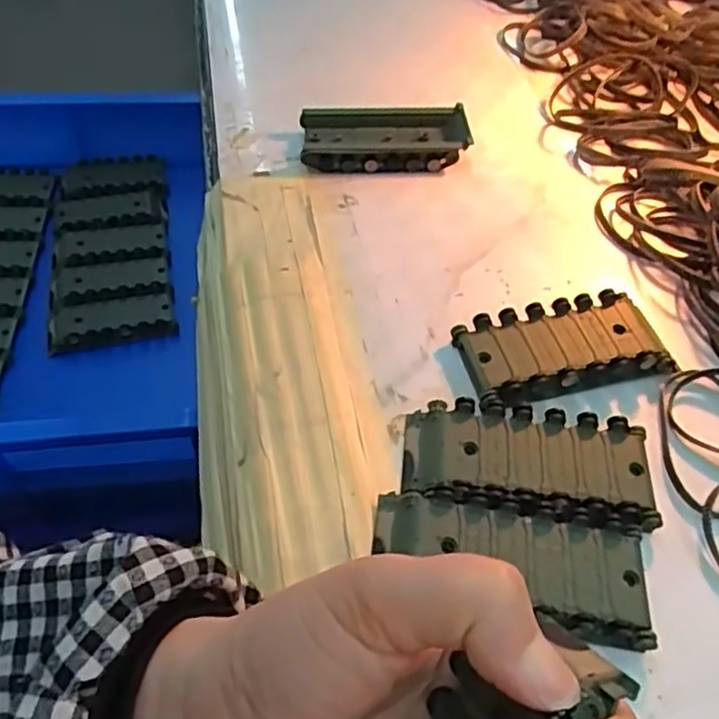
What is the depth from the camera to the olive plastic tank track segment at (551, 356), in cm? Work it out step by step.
Opposite edges: (465, 369), (652, 327)
True size across the line of sight ≈ 8.8 cm
Apparent size = √((652 − 465)² + (369 − 327)²) = 192 px
Focal length ≈ 690 px
Distance from the camera = focal length × true size ÷ apparent size = 690 × 8.8 ÷ 192 = 31.6 cm
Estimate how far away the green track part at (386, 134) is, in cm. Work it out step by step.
Opposite edges: (302, 143), (473, 136)
True size across the line of sight ≈ 10.2 cm
Apparent size = √((473 − 302)² + (143 − 136)²) = 171 px
Distance from the camera = focal length × true size ÷ apparent size = 690 × 10.2 ÷ 171 = 41.2 cm
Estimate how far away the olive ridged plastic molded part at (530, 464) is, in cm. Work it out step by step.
Opposite edges: (403, 445), (651, 479)
True size across the line of sight ≈ 10.0 cm
Apparent size = √((651 − 403)² + (479 − 445)²) = 250 px
Distance from the camera = focal length × true size ÷ apparent size = 690 × 10.0 ÷ 250 = 27.6 cm
